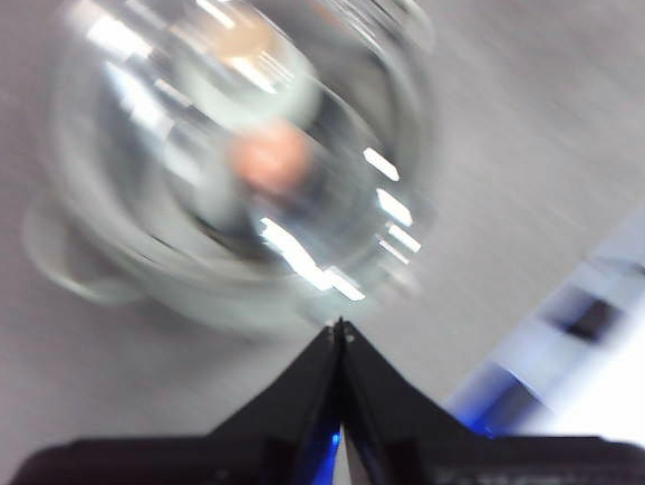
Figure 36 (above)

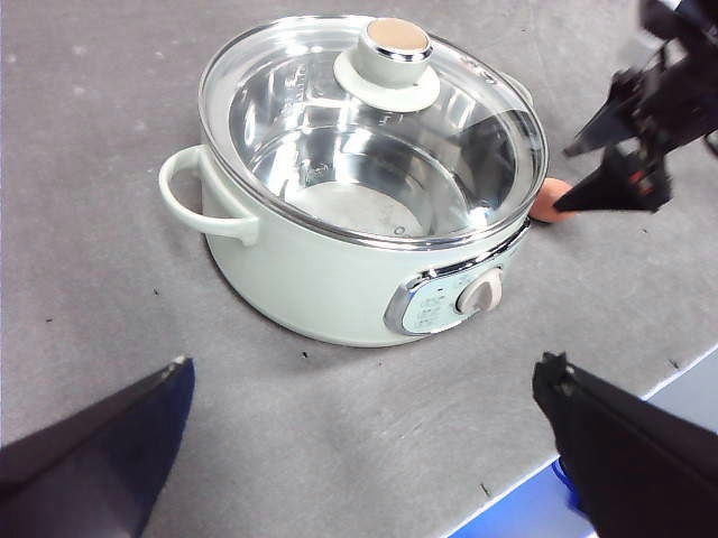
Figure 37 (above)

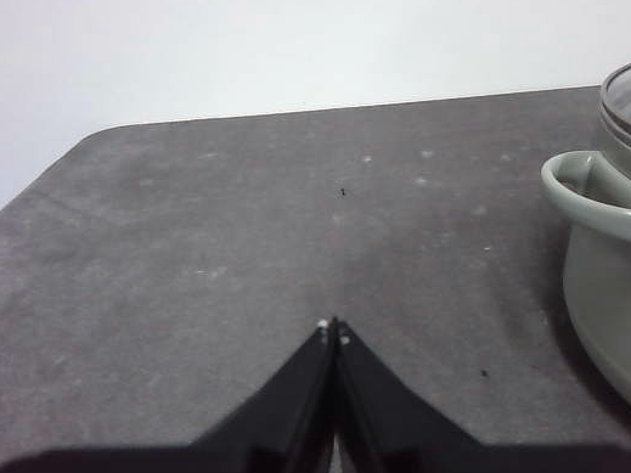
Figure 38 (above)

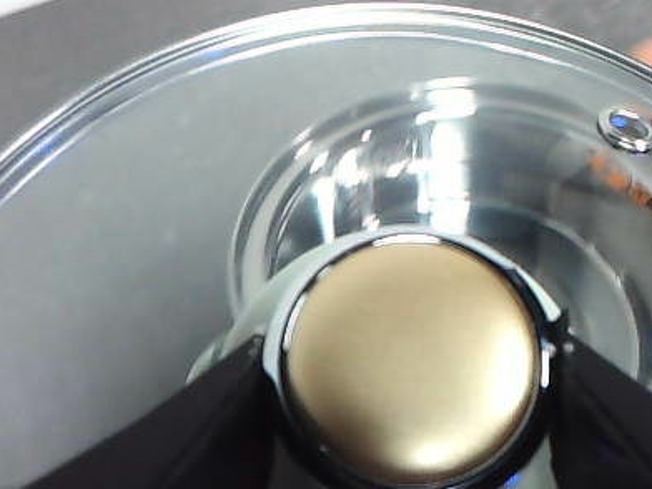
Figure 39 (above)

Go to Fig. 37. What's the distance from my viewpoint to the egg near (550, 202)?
Roughly 48.8 centimetres from the viewpoint.
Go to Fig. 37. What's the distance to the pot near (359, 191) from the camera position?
I'd say 47.9 centimetres.
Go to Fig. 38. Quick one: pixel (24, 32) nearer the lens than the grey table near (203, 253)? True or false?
false
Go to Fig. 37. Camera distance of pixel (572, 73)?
Approximately 70.8 centimetres.
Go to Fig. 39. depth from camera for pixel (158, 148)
It's roughly 18.9 centimetres from the lens.
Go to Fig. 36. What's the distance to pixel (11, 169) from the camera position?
Approximately 45.3 centimetres.
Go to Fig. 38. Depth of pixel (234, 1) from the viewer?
68.4 centimetres or so.
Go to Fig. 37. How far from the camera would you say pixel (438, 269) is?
Pixel (438, 269) sits about 30.8 centimetres away.
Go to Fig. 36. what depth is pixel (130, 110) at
That's 34.9 centimetres.
